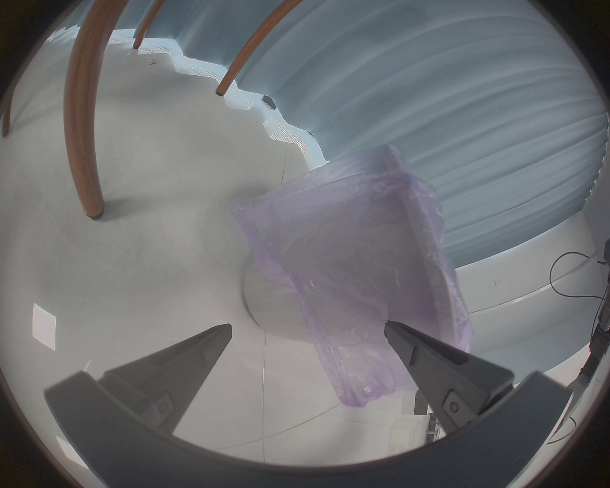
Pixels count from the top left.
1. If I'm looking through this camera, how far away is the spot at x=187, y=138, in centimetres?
23.6
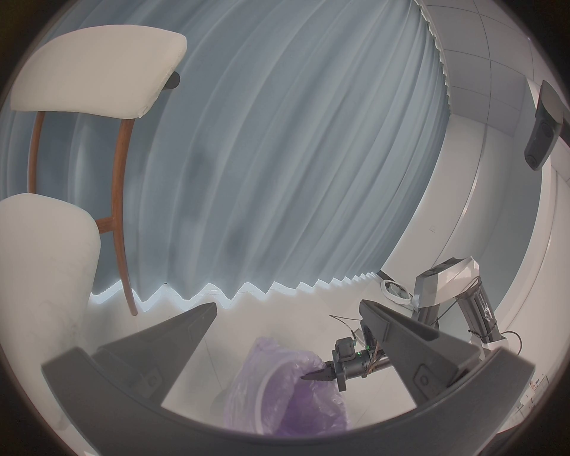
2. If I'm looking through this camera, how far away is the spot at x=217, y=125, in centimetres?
34.9
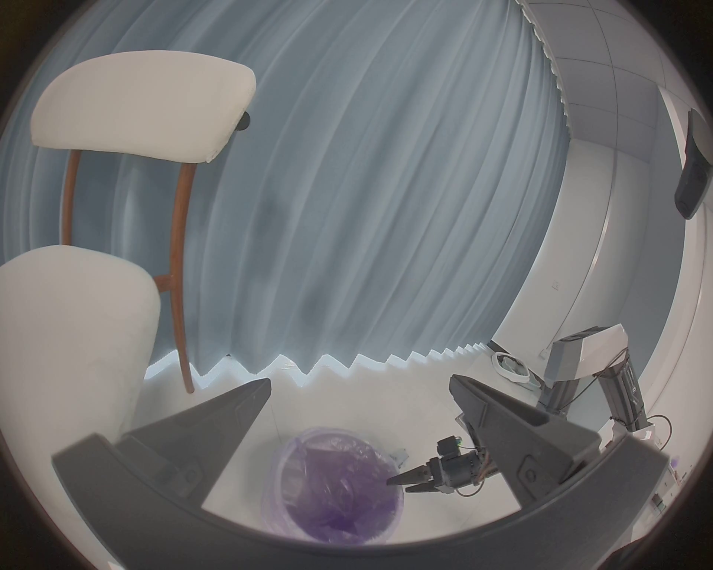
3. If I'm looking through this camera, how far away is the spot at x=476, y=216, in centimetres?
77.3
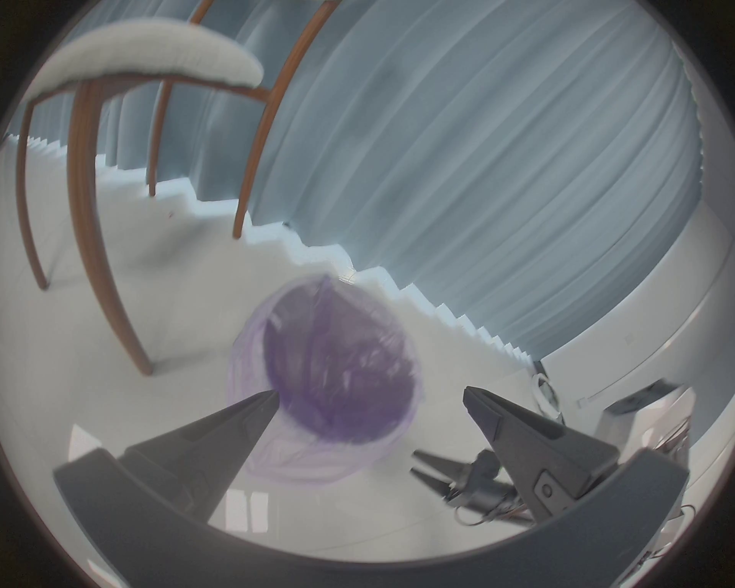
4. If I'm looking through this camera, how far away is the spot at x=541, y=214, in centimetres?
53.9
